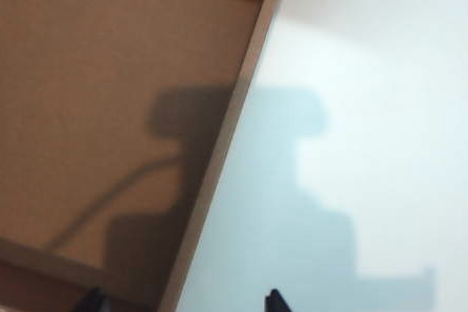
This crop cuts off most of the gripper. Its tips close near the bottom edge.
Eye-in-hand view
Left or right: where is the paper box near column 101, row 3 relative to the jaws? left
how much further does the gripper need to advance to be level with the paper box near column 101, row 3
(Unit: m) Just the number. 0.180
